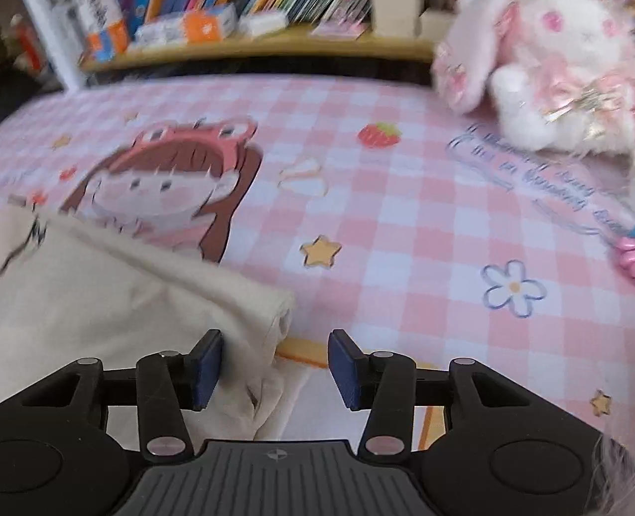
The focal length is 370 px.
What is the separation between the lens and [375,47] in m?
0.37

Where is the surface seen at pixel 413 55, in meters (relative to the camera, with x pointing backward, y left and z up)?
(-0.362, -0.112, 0.223)

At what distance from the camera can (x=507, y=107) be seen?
26.3 centimetres

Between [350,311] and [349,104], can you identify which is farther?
[349,104]

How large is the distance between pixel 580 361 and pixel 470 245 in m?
0.11

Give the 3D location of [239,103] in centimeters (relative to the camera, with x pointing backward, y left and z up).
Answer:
(-42.4, 9.3, 19.1)

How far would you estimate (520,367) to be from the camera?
0.583 feet

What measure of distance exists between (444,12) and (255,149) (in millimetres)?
278

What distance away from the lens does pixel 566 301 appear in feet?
0.65

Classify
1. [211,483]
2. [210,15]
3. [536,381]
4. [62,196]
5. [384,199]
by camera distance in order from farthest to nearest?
[210,15] → [62,196] → [384,199] → [536,381] → [211,483]

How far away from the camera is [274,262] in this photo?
0.826ft

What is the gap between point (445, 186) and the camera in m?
0.28

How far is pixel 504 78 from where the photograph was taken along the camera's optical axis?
0.846ft

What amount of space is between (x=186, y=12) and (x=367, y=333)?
507 mm

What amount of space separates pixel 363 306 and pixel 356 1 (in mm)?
380

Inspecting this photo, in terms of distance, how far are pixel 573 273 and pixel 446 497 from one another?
0.738ft

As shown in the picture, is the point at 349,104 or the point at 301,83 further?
the point at 301,83

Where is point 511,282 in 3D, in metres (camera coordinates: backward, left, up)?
(-0.213, -0.123, -0.016)

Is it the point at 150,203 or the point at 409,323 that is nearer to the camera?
the point at 409,323

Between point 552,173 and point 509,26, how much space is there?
12.8cm

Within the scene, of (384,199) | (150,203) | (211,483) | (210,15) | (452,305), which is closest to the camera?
(211,483)

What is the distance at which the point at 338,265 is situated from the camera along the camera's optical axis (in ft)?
0.80

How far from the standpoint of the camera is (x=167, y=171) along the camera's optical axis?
35.0 centimetres
